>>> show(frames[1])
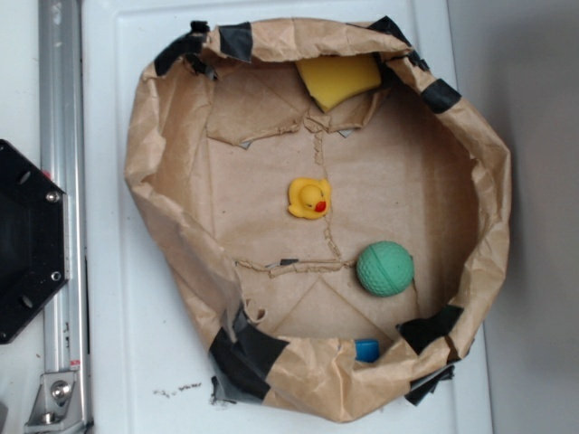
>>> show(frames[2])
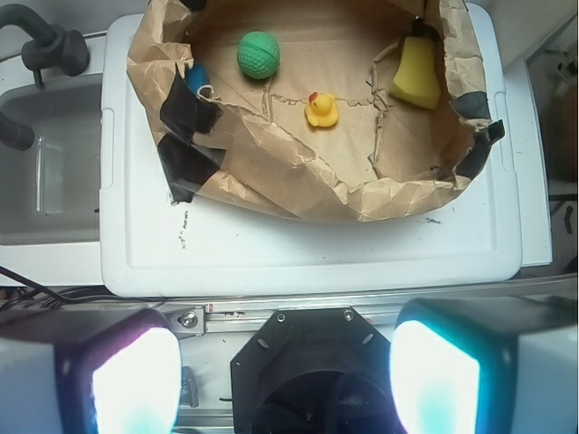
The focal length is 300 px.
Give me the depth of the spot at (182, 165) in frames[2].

approx. 24.3 centimetres

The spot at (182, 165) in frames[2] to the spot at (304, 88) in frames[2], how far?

approx. 14.1 centimetres

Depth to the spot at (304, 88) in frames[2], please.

approx. 28.8 centimetres

